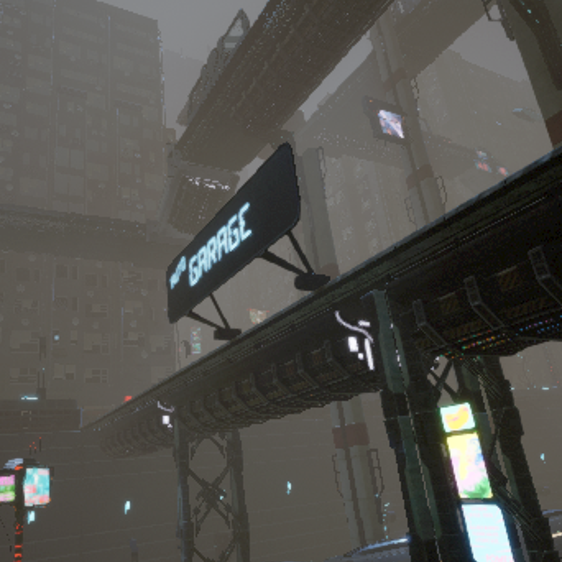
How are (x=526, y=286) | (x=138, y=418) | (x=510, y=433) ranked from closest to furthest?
1. (x=526, y=286)
2. (x=510, y=433)
3. (x=138, y=418)

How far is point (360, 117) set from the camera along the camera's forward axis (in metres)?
54.4

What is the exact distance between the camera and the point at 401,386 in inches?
485

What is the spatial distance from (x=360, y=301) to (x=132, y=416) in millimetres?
17015

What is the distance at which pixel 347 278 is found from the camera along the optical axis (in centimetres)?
1209

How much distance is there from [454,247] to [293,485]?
32.9 m

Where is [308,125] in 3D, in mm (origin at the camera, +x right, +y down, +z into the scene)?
(2645, -16156, 55000)

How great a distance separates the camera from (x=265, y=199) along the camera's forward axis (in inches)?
480

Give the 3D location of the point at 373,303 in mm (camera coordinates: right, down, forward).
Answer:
(2193, 538, 12921)

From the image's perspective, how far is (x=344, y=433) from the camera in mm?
28275

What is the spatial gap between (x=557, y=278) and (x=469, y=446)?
12.2 feet

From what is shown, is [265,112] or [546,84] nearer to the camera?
[546,84]

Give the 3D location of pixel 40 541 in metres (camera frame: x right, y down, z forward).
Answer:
(-13.84, 14.93, 29.22)

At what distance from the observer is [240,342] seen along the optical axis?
1647 cm

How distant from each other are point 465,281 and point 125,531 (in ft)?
97.0

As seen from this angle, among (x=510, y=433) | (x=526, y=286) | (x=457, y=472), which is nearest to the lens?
(x=526, y=286)

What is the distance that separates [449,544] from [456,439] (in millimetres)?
1999

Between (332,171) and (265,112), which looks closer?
(265,112)

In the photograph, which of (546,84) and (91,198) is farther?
(91,198)

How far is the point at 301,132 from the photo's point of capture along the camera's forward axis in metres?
56.0

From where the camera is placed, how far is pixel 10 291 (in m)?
43.7

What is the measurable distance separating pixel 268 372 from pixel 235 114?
1990cm

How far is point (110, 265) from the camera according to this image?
48952mm
